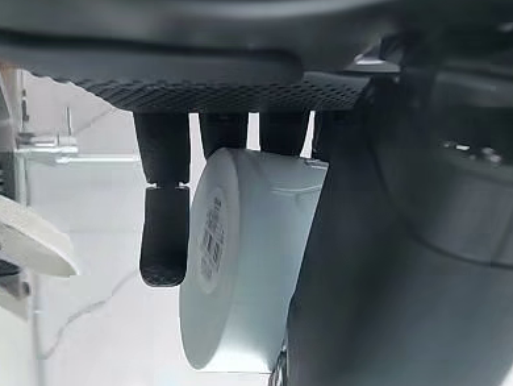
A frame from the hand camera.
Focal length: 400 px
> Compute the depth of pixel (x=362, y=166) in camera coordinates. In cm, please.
6.8 centimeters
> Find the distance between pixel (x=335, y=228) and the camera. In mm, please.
75 millimeters
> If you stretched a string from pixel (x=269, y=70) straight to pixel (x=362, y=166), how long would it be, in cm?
2.3 centimeters
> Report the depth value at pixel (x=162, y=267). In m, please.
0.142 meters
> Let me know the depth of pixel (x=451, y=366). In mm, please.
67 millimeters
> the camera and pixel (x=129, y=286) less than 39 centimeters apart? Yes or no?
no
